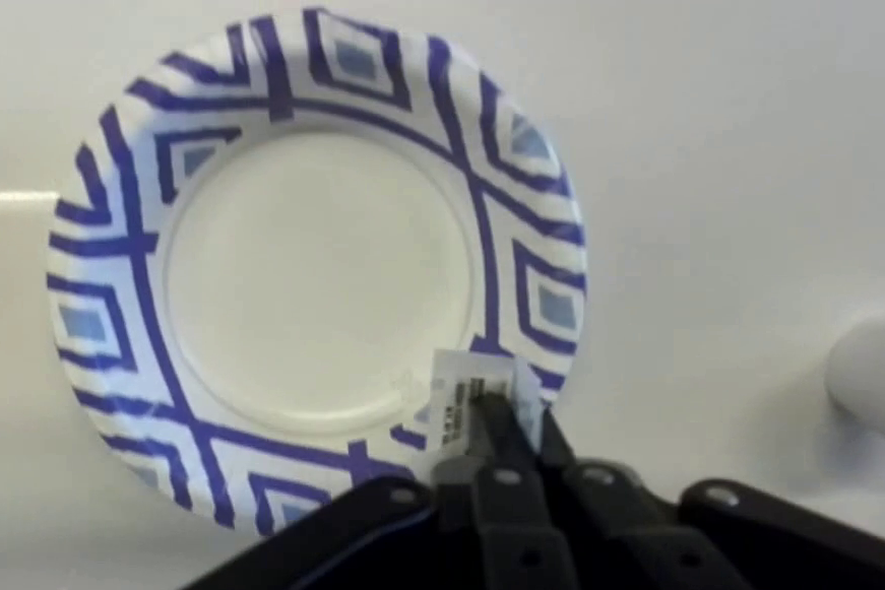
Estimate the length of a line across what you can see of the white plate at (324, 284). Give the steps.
True span ≈ 14.5 cm
Edge pixels: (67, 372), (551, 146)
Span in the image = sqrt((551 - 67)^2 + (372 - 146)^2) = 534 px
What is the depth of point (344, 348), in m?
0.247
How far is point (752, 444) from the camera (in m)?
0.279
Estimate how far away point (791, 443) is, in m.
0.281
